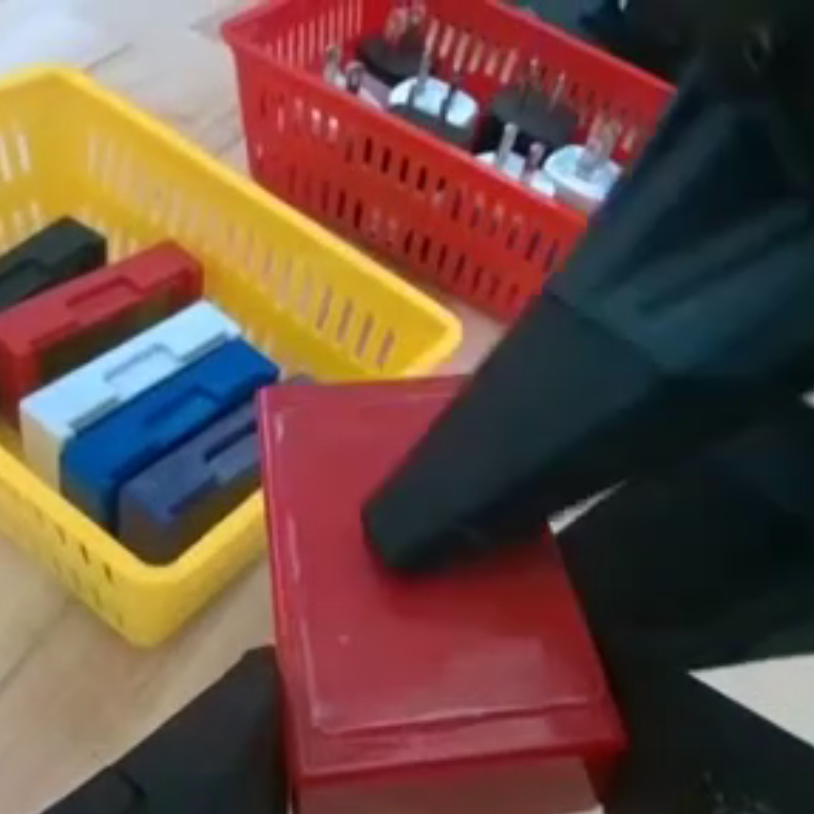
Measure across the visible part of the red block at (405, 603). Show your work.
Real span ≈ 3.2 cm
Opposite edges: (277, 618), (568, 586)
Span in pixels = √((568 - 277)² + (618 - 586)²) = 293 px
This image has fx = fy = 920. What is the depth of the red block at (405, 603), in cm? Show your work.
Distance from the camera = focal length · real span / span in pixels = 920 · 3.2 / 293 = 10.0 cm
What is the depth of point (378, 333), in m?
0.247
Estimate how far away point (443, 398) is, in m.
0.123
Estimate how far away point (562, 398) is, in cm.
9.8
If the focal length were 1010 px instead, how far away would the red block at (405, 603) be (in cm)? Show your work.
Distance from the camera = focal length · real span / span in pixels = 1010 · 3.2 / 293 = 11.0 cm
